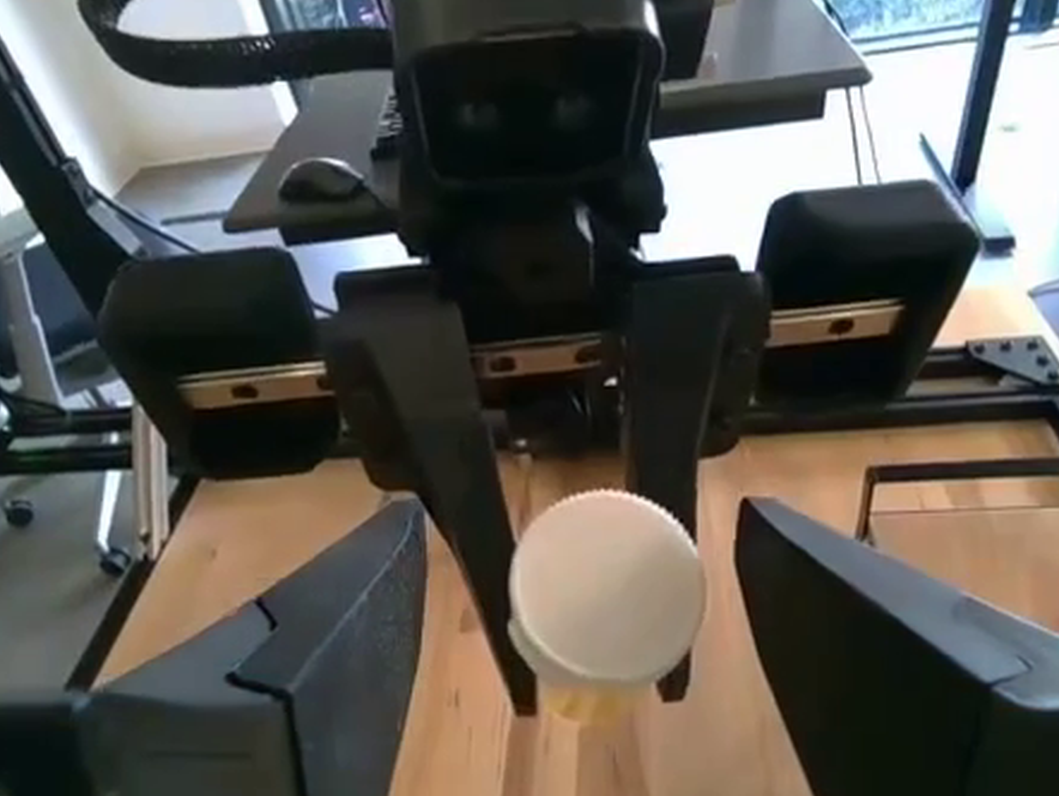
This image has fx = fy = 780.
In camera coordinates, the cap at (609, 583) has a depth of 10 cm.
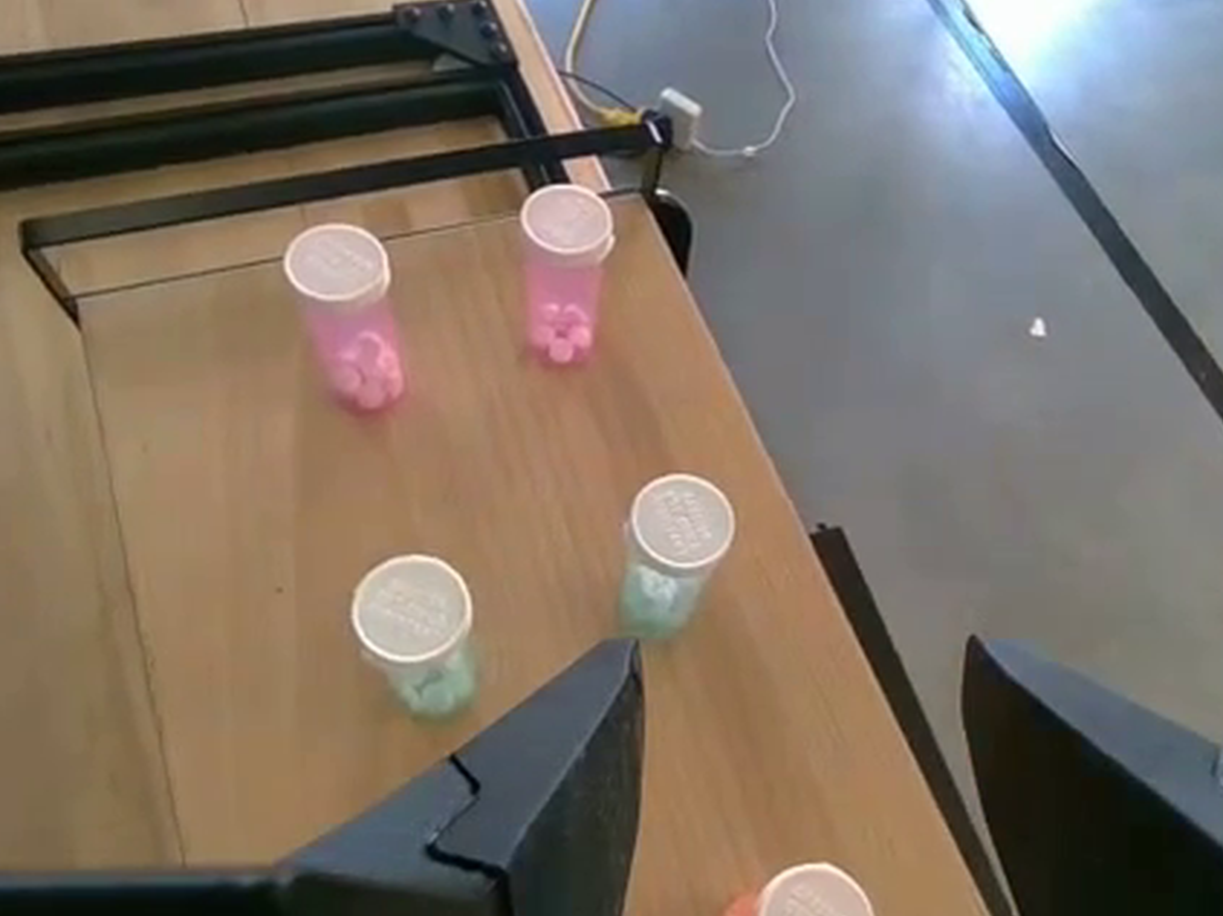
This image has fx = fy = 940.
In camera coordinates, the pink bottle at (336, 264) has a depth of 25 cm.
